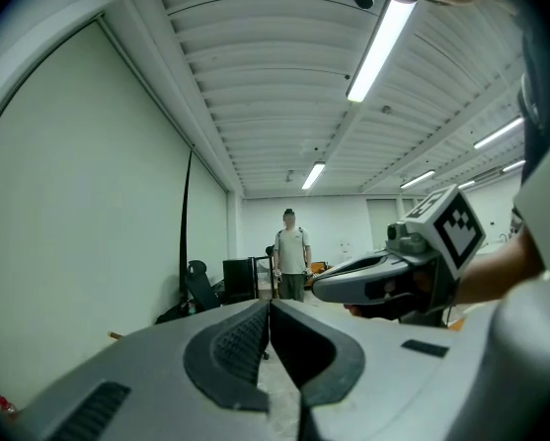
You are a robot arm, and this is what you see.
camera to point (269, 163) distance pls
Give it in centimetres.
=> 301.6 cm
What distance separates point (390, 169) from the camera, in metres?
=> 3.152 m
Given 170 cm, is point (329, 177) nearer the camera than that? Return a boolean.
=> False
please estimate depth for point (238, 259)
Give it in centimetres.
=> 201.1 cm
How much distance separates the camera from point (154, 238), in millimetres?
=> 1082 mm
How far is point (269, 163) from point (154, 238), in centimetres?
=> 254.5 cm
